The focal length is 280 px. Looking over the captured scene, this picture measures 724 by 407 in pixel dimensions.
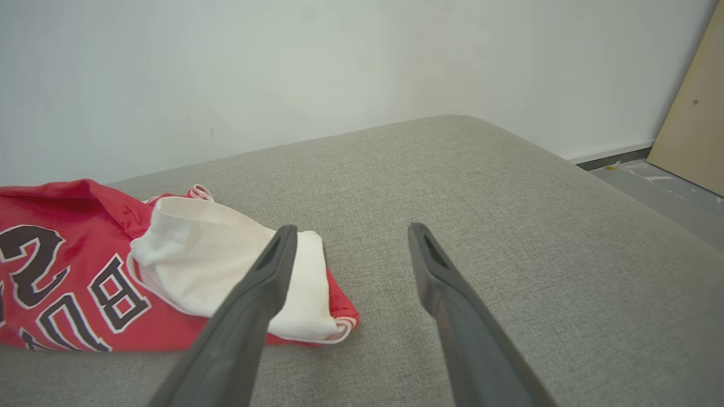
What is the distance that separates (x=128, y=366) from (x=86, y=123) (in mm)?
590

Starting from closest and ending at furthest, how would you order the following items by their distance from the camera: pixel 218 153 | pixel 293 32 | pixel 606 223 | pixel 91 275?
pixel 91 275 → pixel 606 223 → pixel 293 32 → pixel 218 153

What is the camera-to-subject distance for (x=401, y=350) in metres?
0.167

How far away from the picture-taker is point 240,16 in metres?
0.500

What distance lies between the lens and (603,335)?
0.158 metres

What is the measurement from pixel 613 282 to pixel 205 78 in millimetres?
664

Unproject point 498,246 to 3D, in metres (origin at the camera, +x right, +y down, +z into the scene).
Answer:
(0.109, 0.035, 0.218)

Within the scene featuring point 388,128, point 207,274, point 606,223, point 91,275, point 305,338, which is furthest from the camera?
point 388,128

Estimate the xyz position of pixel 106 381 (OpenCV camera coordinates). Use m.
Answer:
(-0.158, 0.112, 0.163)

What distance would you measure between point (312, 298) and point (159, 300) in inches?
4.42

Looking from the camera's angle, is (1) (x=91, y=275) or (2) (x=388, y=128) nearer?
(1) (x=91, y=275)

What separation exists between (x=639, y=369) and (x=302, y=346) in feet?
0.624

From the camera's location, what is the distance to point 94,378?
0.165m

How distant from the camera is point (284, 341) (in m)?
0.171

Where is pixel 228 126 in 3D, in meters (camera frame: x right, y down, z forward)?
(-0.282, -0.159, 0.591)

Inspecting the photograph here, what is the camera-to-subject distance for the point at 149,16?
46.9 cm

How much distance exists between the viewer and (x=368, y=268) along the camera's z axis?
21.1cm

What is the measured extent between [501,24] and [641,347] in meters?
0.680

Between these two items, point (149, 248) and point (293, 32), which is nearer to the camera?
point (149, 248)

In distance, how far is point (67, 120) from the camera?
20.30 inches

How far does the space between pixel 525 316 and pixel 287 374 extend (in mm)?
151

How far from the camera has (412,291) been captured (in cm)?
19.4

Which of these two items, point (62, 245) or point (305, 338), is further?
point (62, 245)
